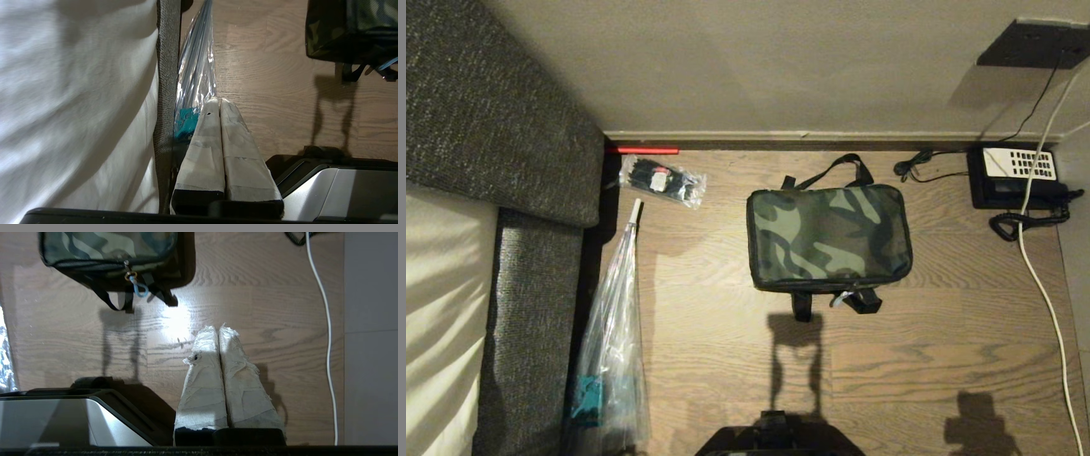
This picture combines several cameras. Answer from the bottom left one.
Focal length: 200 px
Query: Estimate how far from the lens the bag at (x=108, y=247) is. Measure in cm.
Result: around 44.2 cm
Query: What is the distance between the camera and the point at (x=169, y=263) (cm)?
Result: around 47.2 cm
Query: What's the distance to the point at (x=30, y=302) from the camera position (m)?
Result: around 0.640 m
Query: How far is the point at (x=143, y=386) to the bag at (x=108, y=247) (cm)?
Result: around 39.2 cm
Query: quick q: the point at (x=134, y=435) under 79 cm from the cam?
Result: yes
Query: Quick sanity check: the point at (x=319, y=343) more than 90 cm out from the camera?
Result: no
